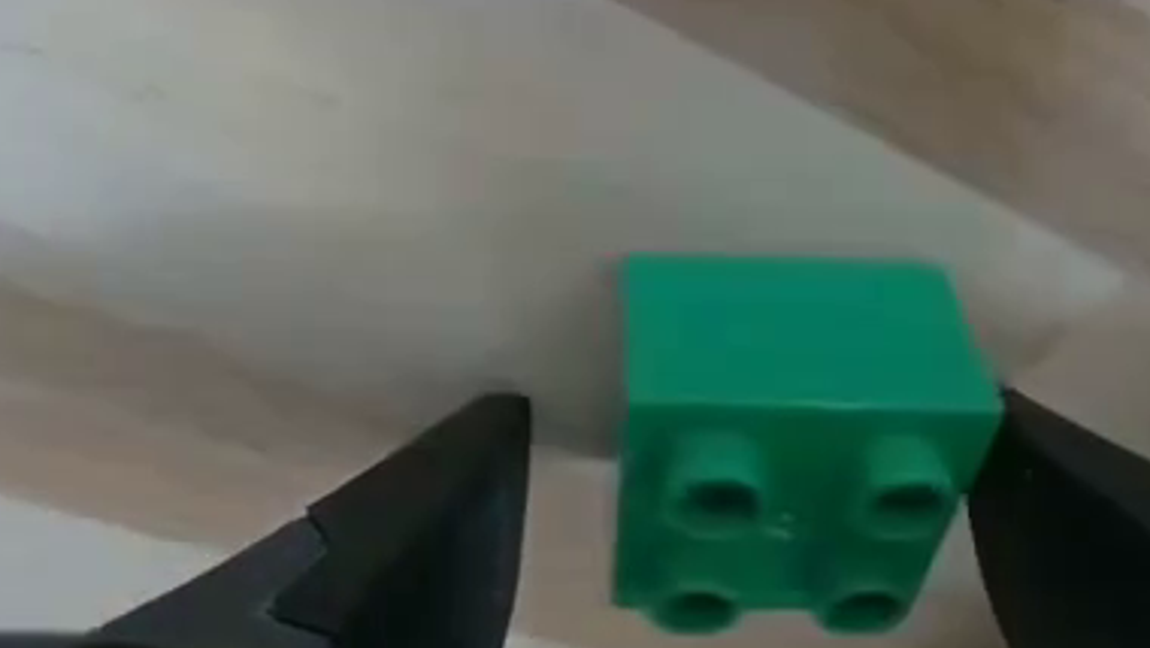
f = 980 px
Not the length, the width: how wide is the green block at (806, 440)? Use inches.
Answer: 1.3 inches.
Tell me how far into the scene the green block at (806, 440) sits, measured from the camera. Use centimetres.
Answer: 8.3 centimetres.
